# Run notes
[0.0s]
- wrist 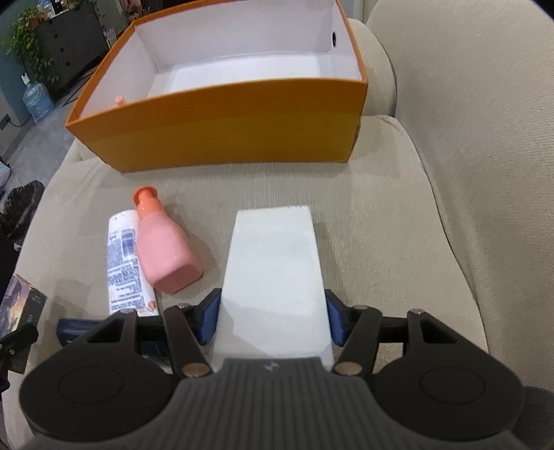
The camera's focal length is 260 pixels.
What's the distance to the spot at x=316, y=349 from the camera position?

9.7 cm

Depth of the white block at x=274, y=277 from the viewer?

13.0 cm

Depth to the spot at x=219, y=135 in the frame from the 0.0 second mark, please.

22.6 cm

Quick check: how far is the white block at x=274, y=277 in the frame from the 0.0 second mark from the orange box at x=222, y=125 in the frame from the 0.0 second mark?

15.0 cm

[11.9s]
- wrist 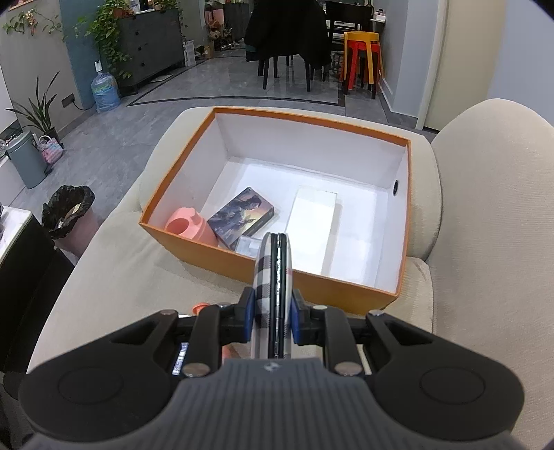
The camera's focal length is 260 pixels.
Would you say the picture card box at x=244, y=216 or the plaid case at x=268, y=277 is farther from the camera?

the picture card box

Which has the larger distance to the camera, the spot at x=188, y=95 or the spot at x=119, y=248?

the spot at x=188, y=95

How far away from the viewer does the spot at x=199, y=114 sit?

55.7 cm

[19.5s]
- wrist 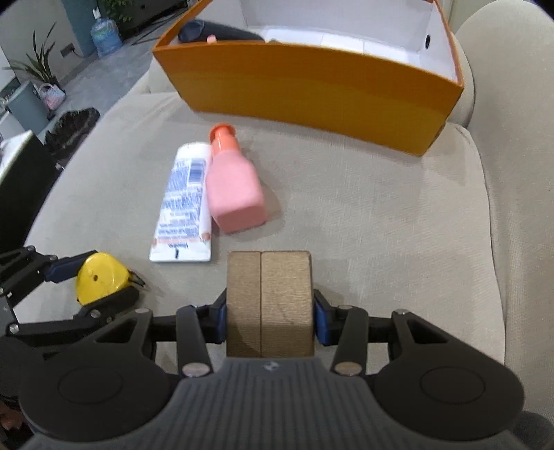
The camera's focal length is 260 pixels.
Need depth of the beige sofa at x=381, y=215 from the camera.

21.4 cm

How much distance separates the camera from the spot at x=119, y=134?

31.1 cm

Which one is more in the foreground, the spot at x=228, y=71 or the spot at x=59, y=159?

the spot at x=228, y=71

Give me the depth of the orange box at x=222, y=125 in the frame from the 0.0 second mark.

21.2 cm

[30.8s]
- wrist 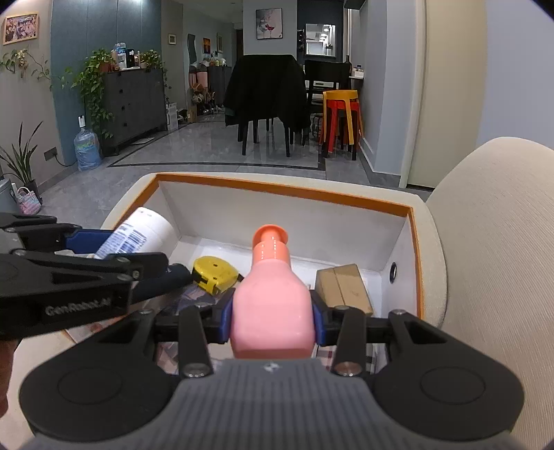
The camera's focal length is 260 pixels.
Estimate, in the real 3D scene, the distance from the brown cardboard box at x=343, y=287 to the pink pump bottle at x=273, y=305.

15.3 cm

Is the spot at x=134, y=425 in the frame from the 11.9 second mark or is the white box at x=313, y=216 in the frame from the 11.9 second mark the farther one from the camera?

the white box at x=313, y=216 in the frame from the 11.9 second mark

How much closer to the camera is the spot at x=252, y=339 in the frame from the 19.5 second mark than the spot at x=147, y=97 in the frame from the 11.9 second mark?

205.9 cm

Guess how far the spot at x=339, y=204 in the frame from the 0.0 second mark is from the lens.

23.9 cm

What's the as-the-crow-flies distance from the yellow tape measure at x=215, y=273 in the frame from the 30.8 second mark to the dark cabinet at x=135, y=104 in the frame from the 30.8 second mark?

315.5 cm

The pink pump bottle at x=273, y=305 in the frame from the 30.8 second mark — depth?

11.0 cm

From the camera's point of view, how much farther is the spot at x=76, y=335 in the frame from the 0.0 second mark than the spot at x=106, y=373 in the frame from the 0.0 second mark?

10.9 cm

